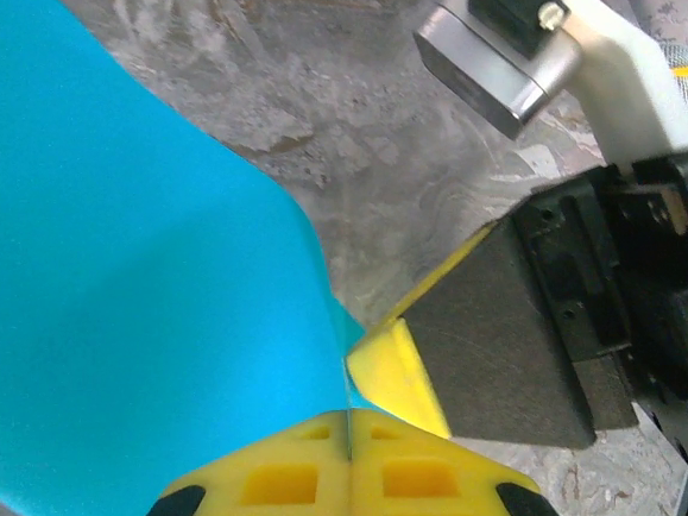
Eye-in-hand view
Question: As seen in the photo, which lies farther from the camera: the sheet near x=133, y=274 or the point at x=366, y=415?
1. the sheet near x=133, y=274
2. the point at x=366, y=415
Answer: 1

